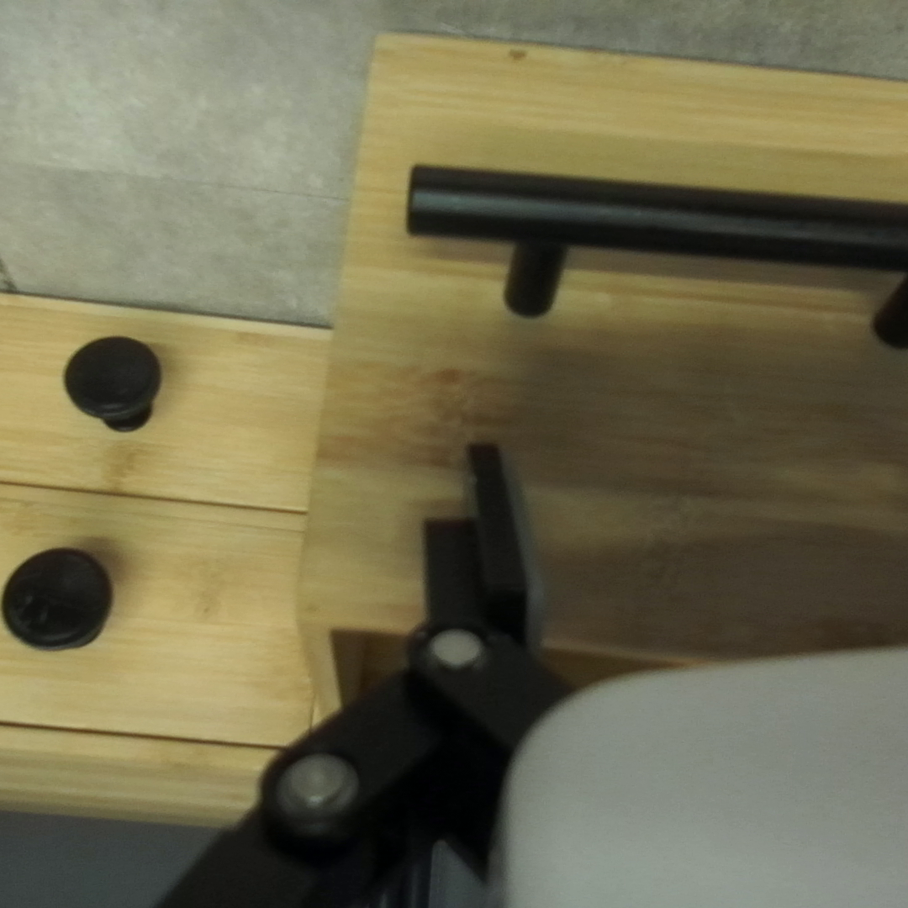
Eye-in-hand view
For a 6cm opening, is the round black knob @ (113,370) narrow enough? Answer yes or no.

yes

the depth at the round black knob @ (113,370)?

0.298m

